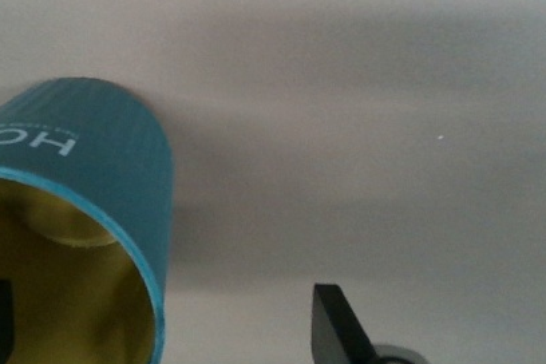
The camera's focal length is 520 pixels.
Give the straight-line distance between the cup at pixel <58, 170> and the tool tip.
A. 1.3 inches
B. 0.7 inches
C. 2.6 inches
C
